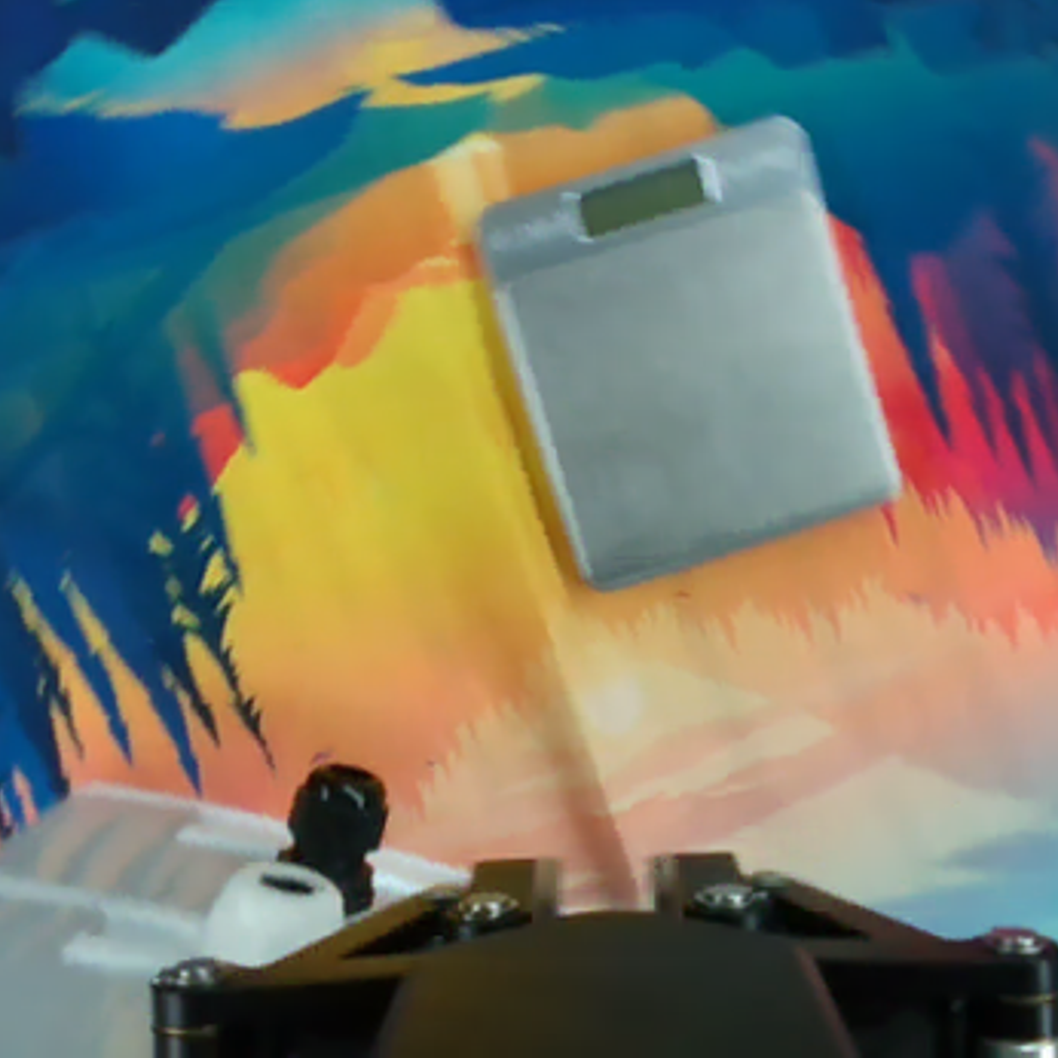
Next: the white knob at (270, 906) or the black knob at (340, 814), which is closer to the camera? The white knob is closest.
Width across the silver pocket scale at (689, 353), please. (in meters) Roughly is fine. About 0.11 meters.
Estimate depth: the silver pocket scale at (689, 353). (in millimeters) The camera is 442 millimeters from the silver pocket scale at (689, 353).
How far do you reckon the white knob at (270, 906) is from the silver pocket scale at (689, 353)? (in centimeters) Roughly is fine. Around 23 centimeters.
